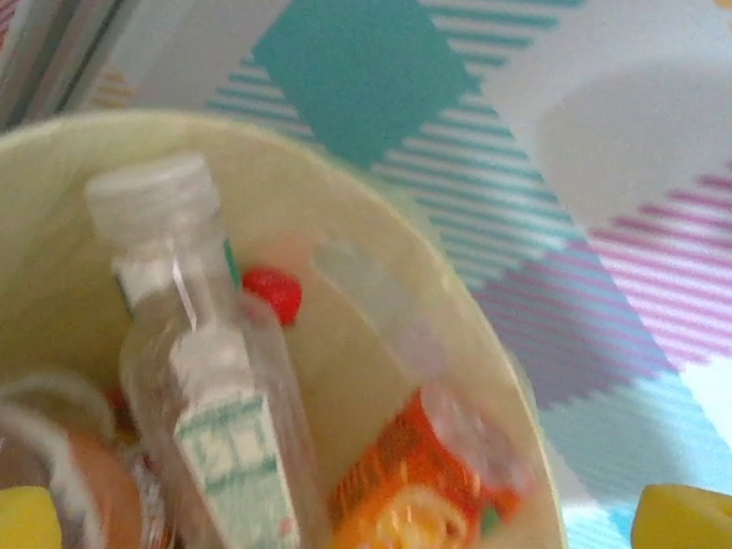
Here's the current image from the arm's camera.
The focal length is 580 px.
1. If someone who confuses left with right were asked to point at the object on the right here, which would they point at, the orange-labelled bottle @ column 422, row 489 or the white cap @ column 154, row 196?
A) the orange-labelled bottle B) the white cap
B
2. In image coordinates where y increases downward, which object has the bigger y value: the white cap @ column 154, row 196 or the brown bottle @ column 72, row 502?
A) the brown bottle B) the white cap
A
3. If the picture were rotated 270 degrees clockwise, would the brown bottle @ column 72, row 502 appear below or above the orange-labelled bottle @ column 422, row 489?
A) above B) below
B
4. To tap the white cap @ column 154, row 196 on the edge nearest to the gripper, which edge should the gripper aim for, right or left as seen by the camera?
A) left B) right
B
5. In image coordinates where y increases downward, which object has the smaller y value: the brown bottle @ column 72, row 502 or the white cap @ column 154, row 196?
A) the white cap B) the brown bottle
A
